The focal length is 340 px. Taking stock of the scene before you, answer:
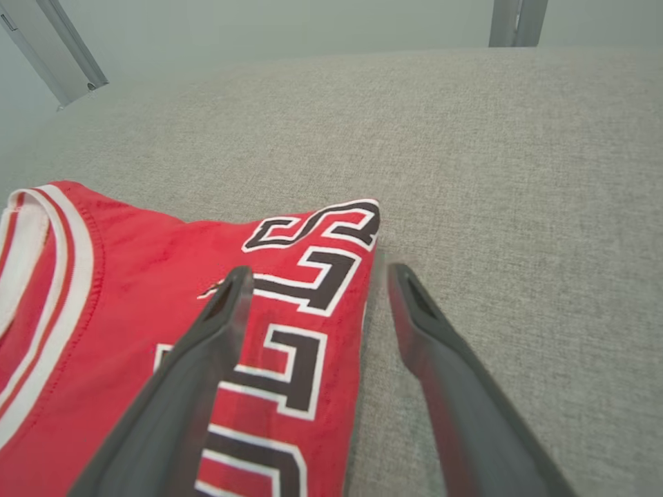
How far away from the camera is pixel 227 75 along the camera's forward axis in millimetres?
379

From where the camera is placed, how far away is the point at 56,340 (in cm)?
14.6

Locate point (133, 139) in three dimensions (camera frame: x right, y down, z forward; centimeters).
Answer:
(-18.7, -10.3, 30.6)

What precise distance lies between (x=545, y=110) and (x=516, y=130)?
30 mm

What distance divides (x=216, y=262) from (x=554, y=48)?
0.322 meters

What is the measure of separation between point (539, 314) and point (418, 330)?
82mm

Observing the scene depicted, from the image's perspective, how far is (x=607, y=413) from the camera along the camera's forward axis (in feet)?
0.377

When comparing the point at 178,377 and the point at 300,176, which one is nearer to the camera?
the point at 178,377

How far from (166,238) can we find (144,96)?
30.1 cm

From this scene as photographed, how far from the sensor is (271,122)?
0.270 metres

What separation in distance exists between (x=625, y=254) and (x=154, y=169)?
0.971 feet

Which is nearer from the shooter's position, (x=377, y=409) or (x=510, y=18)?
(x=377, y=409)

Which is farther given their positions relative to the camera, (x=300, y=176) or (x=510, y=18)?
(x=510, y=18)

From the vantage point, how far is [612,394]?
0.387 ft

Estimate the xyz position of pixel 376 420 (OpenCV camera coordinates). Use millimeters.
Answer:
(16, 64, 127)

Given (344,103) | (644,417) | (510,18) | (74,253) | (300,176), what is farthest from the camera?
(510,18)

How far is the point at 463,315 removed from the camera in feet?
0.470

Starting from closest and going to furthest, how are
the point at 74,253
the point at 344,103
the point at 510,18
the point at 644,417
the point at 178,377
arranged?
the point at 178,377, the point at 644,417, the point at 74,253, the point at 344,103, the point at 510,18

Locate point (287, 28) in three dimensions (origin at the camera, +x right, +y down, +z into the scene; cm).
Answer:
(-8.4, -42.5, 64.2)

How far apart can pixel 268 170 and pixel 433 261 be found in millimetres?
127

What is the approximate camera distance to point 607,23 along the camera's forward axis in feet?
1.609

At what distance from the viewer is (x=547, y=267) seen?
15.0cm

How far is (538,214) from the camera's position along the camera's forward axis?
6.56 inches
